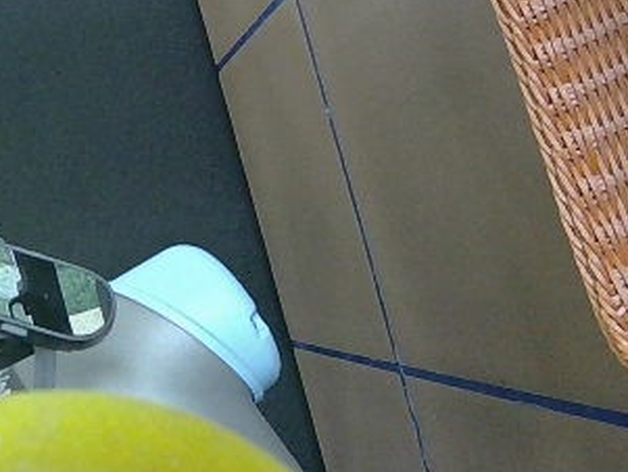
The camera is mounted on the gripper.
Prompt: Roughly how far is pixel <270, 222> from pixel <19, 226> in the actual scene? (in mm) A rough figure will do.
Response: 344

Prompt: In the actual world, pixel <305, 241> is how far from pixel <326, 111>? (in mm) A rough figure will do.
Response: 239

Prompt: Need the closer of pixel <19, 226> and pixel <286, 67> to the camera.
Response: pixel <286, 67>

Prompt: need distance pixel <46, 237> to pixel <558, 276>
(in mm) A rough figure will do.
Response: 832

